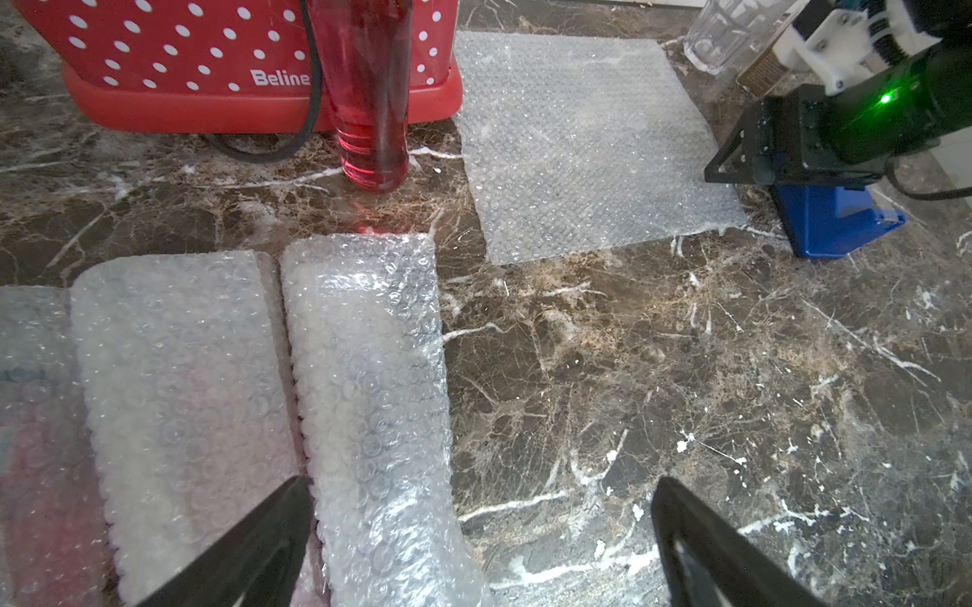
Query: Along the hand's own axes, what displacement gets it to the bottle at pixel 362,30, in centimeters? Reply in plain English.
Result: The fingertips will meet the bottle at pixel 362,30 after a gripper-frame move of 6.0cm to the left, 12.6cm up and 14.9cm forward.
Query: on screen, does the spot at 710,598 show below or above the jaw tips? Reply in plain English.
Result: In the photo, the spot at 710,598 is below the jaw tips.
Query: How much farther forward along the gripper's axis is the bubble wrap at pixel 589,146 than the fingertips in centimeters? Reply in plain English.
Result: Looks like 32.5cm.
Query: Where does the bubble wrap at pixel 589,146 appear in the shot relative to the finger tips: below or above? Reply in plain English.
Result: The bubble wrap at pixel 589,146 appears above the finger tips in the shot.
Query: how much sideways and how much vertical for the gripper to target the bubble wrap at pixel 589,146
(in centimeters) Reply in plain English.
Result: Move 11.2cm to the right and 6.4cm up to align with the bubble wrap at pixel 589,146.
